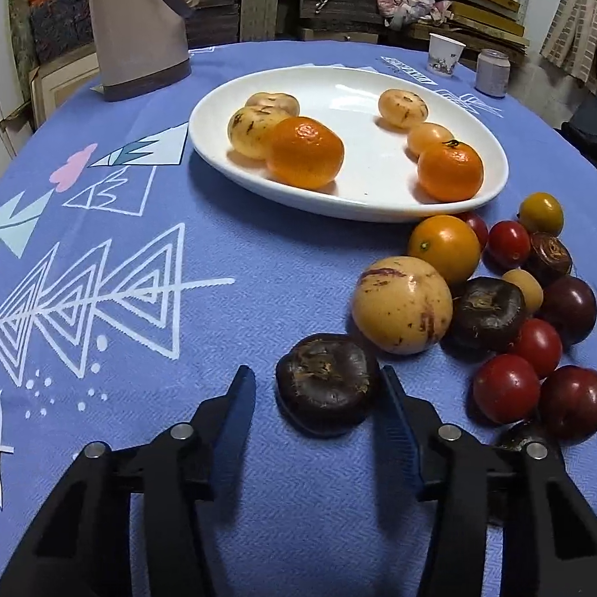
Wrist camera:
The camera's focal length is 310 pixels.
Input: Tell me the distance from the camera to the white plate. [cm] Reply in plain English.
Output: The white plate appears at a camera distance of 16.6 cm.
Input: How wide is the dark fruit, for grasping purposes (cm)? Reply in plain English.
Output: A gripper closing on the dark fruit needs an opening of about 3.9 cm.
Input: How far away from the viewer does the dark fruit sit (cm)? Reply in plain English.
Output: The picture puts the dark fruit at a depth of 10.6 cm.
